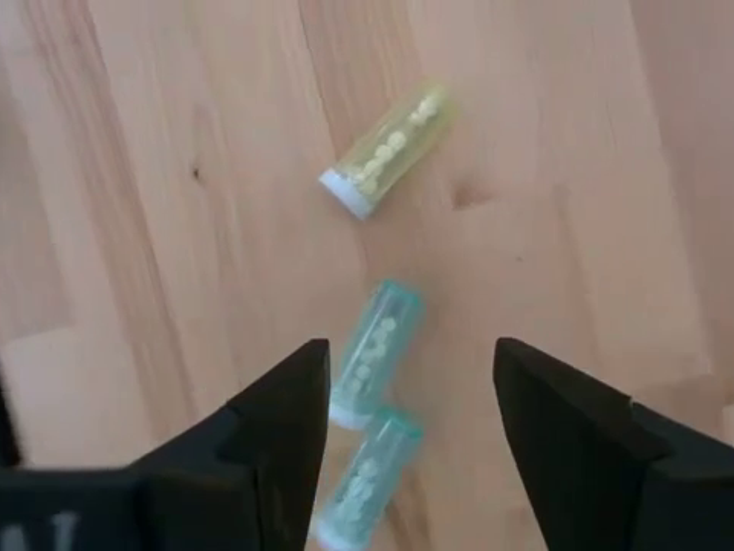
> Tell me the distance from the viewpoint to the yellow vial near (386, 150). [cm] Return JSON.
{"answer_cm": 22.4}
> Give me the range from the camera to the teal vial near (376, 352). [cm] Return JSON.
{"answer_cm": 23.0}
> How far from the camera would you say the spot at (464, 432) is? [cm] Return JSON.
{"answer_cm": 23.2}
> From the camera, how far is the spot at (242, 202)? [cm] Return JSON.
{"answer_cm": 23.6}
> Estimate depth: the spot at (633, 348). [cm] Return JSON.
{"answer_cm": 22.2}
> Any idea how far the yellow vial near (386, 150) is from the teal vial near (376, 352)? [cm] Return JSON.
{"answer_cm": 9.2}
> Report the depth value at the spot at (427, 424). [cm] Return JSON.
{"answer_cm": 23.4}
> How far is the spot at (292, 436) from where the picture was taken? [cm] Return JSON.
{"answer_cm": 7.1}
